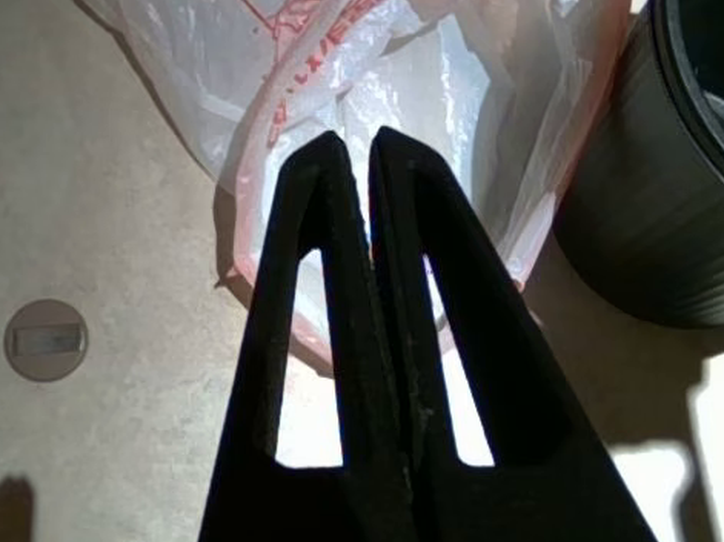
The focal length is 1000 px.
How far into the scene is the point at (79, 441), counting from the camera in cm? 72.1
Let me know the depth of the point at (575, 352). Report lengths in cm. 77.8
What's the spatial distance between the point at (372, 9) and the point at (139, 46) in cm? 18.5
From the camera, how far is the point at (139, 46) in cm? 77.9
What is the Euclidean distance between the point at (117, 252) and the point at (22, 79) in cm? 17.0
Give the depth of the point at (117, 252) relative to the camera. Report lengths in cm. 76.7
